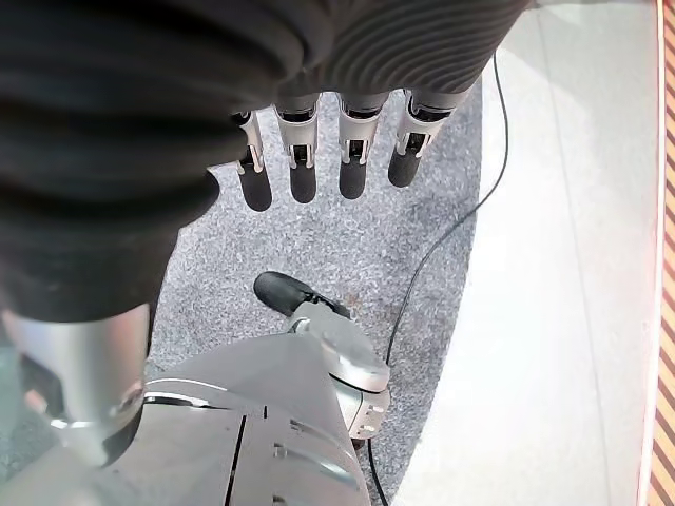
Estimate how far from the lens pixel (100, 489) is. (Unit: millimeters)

97 mm.

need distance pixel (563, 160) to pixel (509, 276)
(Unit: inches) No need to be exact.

12 in.

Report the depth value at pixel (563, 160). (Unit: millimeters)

737 mm.

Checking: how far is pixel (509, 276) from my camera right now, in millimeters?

674 mm.

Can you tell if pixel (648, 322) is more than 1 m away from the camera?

No.

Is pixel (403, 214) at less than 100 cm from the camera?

Yes.

